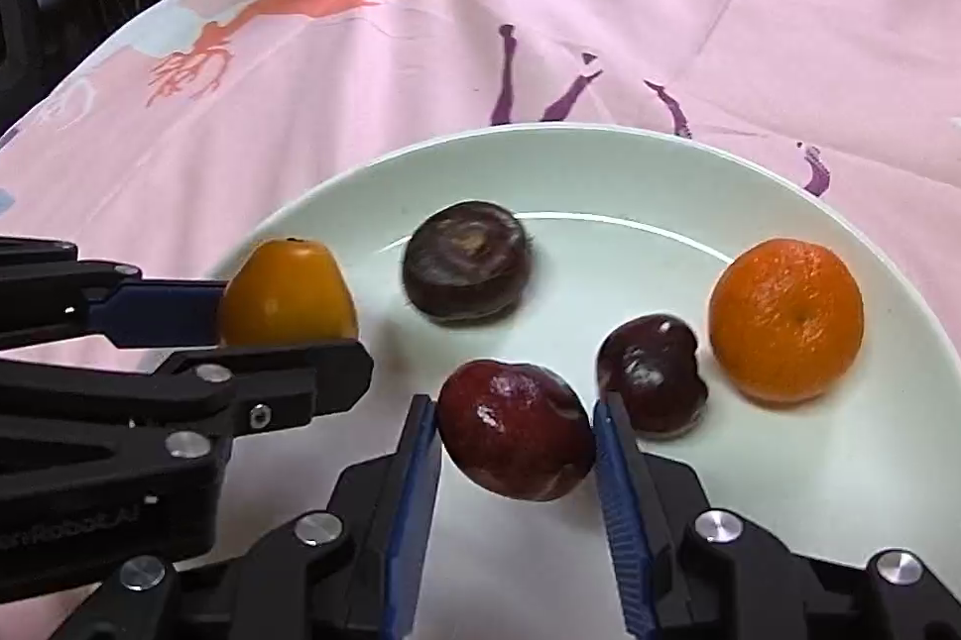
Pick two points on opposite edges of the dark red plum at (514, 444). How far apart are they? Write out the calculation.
True size ≈ 2.7 cm
Edge pixels: (509, 498), (522, 362)
Size in pixels = √((522 - 509)² + (498 - 362)²) = 137 px
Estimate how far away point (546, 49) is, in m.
0.29
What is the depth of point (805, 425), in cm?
16.0
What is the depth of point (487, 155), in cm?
21.3
